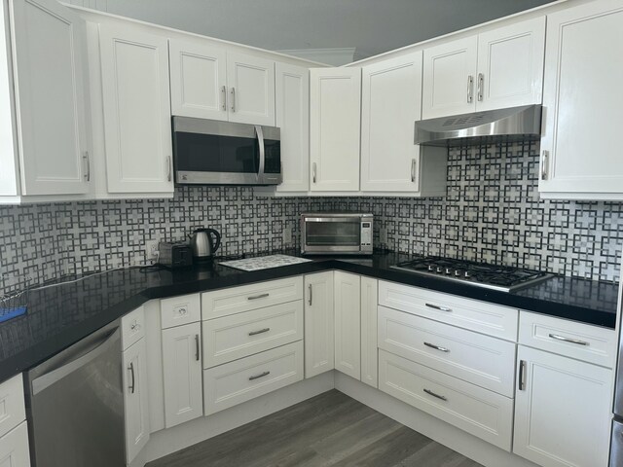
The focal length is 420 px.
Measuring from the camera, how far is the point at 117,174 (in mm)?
2174

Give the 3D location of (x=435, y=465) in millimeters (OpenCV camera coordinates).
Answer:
(640, 1198, 2148)

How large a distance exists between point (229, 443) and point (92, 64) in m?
2.13

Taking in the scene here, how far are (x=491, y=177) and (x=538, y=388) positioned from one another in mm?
1229

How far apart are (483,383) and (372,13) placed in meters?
2.52

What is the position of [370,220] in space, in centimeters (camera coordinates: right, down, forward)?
(41, -9, 287)

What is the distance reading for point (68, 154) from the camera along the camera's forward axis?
6.18 feet

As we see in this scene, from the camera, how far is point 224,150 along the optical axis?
248 centimetres

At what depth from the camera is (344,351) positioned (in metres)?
2.76

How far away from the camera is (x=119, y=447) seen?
5.88 feet

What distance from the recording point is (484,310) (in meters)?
2.00

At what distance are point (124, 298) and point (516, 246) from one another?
211 cm

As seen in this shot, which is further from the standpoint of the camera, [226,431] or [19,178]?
[226,431]

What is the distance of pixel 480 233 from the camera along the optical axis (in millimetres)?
2588

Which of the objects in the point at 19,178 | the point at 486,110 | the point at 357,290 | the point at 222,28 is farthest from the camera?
the point at 222,28

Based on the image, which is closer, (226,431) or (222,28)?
(226,431)

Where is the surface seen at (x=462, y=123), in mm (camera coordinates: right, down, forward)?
(807, -589, 2221)

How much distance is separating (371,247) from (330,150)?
731 millimetres

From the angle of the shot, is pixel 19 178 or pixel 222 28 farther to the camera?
pixel 222 28

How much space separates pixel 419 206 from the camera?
2930 mm

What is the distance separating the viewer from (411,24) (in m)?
3.24

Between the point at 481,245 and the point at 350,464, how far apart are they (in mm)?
1475

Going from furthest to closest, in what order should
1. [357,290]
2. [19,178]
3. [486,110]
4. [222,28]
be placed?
1. [222,28]
2. [357,290]
3. [486,110]
4. [19,178]
